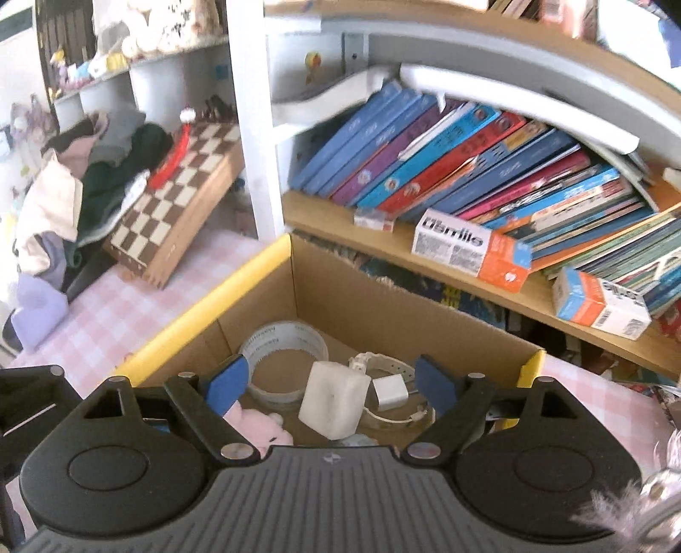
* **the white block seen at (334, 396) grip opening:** 47 mm
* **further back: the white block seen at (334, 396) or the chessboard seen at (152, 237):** the chessboard
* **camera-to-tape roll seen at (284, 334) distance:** 313 mm
